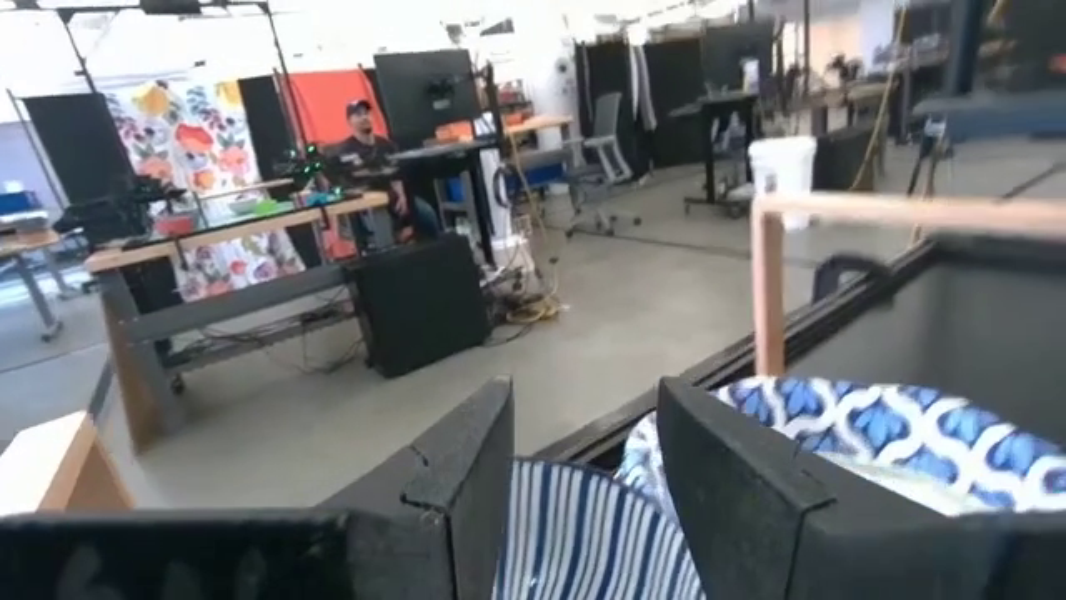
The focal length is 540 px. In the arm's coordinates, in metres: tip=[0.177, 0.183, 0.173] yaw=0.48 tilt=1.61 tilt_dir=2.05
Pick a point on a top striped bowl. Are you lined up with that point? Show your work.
Top striped bowl: at (593, 547)
Where the gripper would land, going straight down: below the picture
Offset right in the picture ≈ -0.005 m
Offset up in the picture ≈ 0.064 m
Picture right, in the arm's axes = (cos(yaw), sin(yaw)) = (cos(0.48), sin(0.48)) = (0.887, 0.462)
Picture up, in the arm's axes = (-sin(yaw), cos(yaw)) = (-0.462, 0.887)
Move = offset right * picture right + offset up * picture up = -0.005 * (0.887, 0.462) + 0.064 * (-0.462, 0.887) = (-0.034, 0.054) m
Target = tip + move = (0.177, 0.183) + (-0.034, 0.054) = (0.143, 0.237) m
Length of the move = sqrt((-0.034)^2 + 0.054^2) = 0.064 m
Lined up (within 0.02 m)? 0.064 >= 0.02, so no
